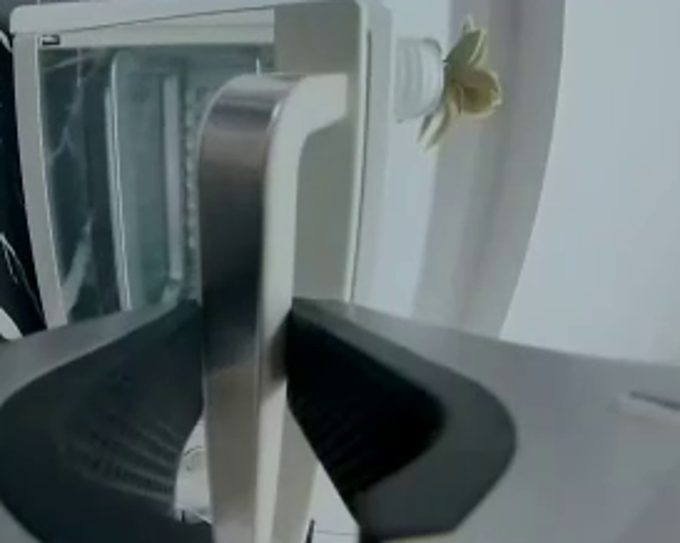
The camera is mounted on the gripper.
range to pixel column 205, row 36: 176 mm
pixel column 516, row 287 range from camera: 892 mm
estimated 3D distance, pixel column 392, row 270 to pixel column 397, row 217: 146 mm
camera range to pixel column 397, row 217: 904 mm
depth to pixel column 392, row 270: 987 mm
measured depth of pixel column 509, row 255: 898 mm
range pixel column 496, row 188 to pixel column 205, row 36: 864 mm
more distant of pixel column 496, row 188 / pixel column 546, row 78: pixel column 496, row 188
